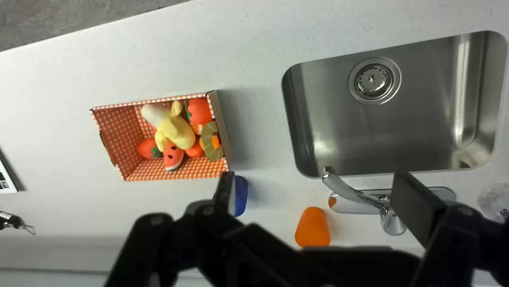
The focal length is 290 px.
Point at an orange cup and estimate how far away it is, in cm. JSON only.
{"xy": [311, 232], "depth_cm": 63.6}
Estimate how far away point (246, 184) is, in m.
0.70
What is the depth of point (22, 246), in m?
1.08
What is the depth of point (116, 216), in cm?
88.8
